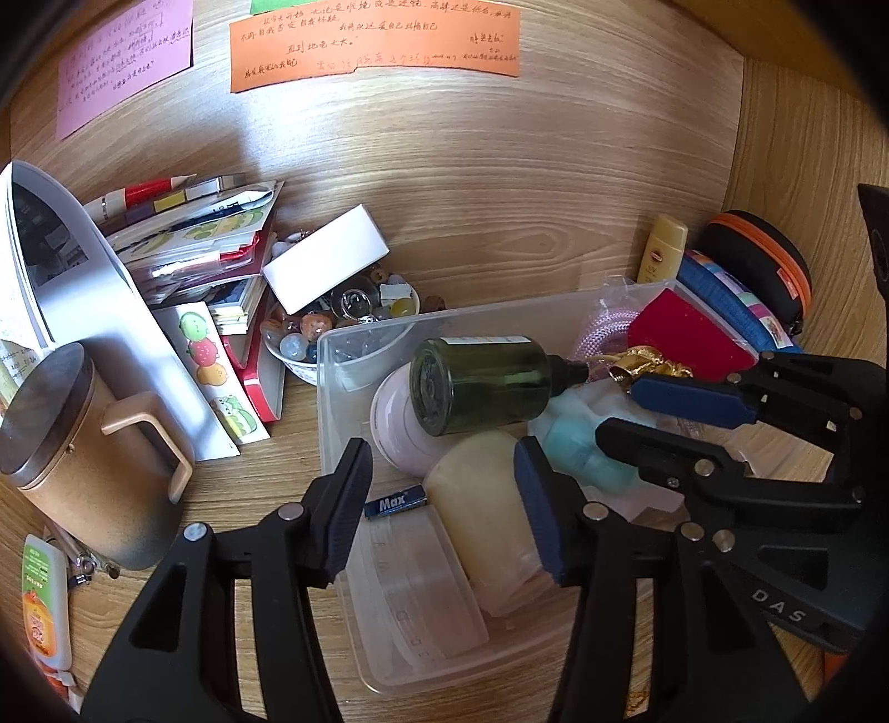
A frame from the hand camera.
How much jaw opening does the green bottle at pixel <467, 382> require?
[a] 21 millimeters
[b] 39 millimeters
b
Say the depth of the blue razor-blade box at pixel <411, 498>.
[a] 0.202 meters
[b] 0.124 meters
b
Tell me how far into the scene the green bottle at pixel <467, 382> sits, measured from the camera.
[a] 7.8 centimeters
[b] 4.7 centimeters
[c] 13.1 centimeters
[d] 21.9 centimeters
c
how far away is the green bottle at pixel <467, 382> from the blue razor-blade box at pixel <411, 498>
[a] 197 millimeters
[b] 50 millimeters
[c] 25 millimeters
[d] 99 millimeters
b
